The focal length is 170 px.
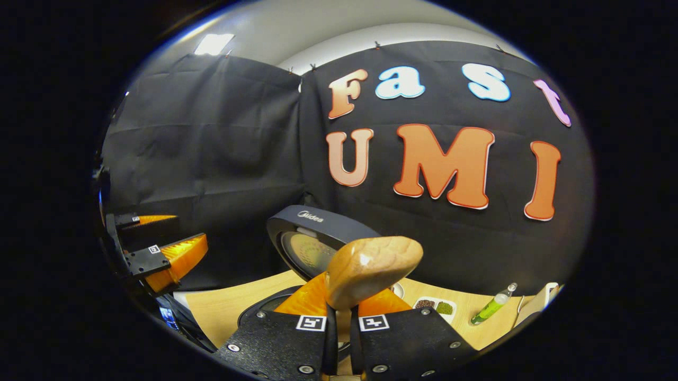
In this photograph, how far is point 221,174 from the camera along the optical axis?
2.445 ft

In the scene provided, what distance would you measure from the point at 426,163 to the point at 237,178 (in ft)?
3.02

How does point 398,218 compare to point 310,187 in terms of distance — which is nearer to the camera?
point 398,218

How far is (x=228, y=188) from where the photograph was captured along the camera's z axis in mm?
780

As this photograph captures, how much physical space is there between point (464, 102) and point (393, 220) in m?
0.59

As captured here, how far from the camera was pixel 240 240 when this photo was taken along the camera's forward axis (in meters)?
0.88

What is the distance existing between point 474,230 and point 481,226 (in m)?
0.03

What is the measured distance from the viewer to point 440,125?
0.46 metres

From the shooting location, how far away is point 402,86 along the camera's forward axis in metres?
0.50

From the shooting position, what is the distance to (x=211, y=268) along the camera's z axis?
736mm

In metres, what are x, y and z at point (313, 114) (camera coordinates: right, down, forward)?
(-0.144, -0.493, 0.821)

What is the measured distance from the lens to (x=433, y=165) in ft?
1.67

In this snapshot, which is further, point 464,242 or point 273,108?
point 273,108

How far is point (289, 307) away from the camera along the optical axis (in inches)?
3.04

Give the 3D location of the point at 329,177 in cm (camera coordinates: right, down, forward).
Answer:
(-5.2, -9.4, 83.2)

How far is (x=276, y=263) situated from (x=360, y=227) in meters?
1.12

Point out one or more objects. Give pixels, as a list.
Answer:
- brown wooden spoon (371, 270)

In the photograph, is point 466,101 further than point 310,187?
No
